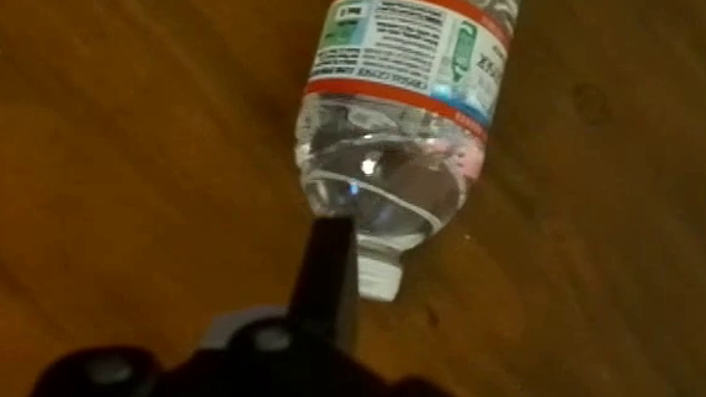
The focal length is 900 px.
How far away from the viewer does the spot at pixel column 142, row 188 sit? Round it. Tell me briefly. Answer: The distance from the camera to the spot at pixel column 142, row 188 is 0.31 meters.
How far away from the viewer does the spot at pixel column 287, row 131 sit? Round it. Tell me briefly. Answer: The distance from the camera to the spot at pixel column 287, row 131 is 0.33 meters.
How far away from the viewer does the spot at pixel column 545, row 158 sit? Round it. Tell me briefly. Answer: The distance from the camera to the spot at pixel column 545, row 158 is 0.38 meters.
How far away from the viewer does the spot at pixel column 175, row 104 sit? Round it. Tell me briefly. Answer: The distance from the camera to the spot at pixel column 175, row 104 is 0.31 meters.
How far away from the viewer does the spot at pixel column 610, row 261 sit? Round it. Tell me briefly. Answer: The distance from the camera to the spot at pixel column 610, row 261 is 0.39 meters.
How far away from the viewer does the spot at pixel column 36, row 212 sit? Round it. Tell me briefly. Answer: The distance from the camera to the spot at pixel column 36, row 212 is 0.29 meters.
